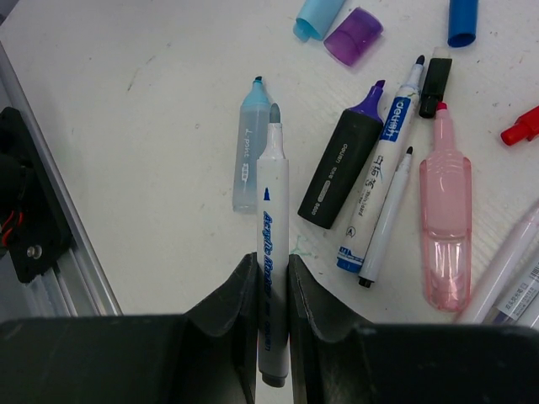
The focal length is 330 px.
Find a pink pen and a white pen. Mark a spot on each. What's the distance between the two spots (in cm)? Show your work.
Pink pen: at (446, 170), depth ≈ 17.9 cm
White pen: at (376, 250), depth ≈ 19.4 cm
Offset in the image plane ≈ 5.7 cm
Depth offset = 19.4 − 17.9 = 1.5 cm
Straight-line distance = √(offset in the image plane² + depth offset²) = √(5.7² + 1.5²) = 5.9 cm
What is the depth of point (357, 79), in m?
0.22
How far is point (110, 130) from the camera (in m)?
0.31
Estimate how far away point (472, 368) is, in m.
0.03
